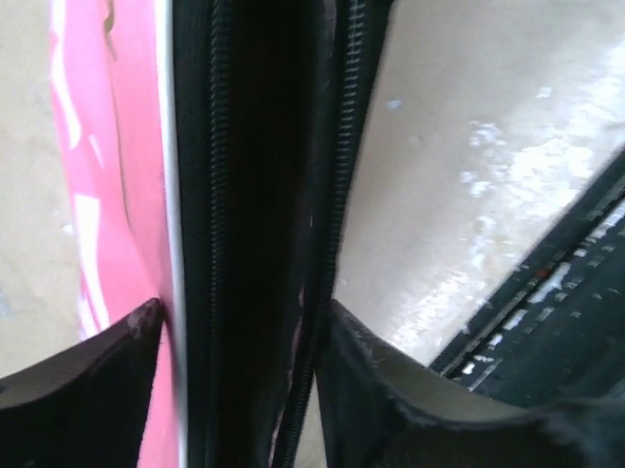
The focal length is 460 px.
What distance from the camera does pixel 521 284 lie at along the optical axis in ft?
0.78

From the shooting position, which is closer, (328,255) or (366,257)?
(328,255)

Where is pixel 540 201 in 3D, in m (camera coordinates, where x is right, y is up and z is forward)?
(0.110, 0.016, 0.229)

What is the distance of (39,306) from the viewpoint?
0.970 feet

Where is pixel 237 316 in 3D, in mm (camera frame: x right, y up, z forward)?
(-22, -23, 128)

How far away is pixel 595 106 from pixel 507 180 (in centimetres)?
4.8

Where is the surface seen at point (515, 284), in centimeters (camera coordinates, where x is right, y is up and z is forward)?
(10.2, -2.6, 23.9)

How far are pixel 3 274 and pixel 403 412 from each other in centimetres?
31.9

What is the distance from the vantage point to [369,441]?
90 mm

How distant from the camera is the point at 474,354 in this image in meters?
0.25

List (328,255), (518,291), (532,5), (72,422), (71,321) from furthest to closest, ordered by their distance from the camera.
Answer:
1. (71,321)
2. (518,291)
3. (532,5)
4. (328,255)
5. (72,422)

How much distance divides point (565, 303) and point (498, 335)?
0.04 metres

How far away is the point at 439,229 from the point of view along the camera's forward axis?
0.788 ft

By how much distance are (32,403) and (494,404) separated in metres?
0.07

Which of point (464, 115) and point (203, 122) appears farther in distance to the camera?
point (464, 115)

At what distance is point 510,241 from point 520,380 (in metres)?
0.07

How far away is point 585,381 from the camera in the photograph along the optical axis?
0.788ft

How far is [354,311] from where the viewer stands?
0.26 metres

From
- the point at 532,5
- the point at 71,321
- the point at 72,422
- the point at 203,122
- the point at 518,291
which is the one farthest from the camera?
the point at 71,321

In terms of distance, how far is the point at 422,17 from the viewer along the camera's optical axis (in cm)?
21.8

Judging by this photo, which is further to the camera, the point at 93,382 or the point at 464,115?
the point at 464,115

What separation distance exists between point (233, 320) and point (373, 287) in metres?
0.14

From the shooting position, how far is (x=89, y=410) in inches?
3.10
